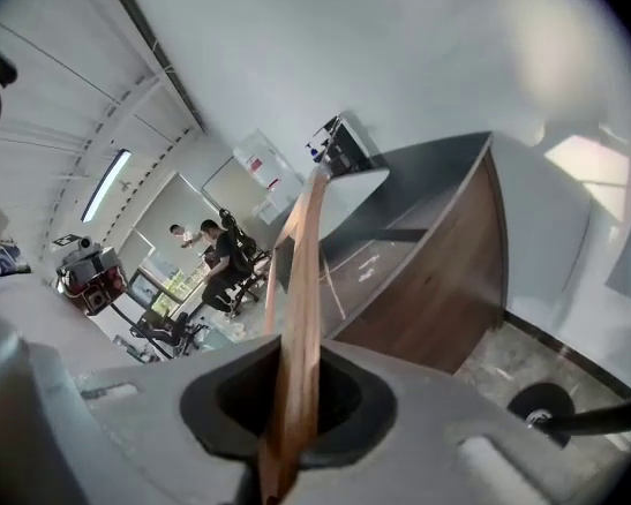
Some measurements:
Farther one, the spot at (312, 145) or the spot at (196, 226)?

the spot at (196, 226)

Point to a dark counter, then give the depth in meters.

(433, 158), 0.30 meters

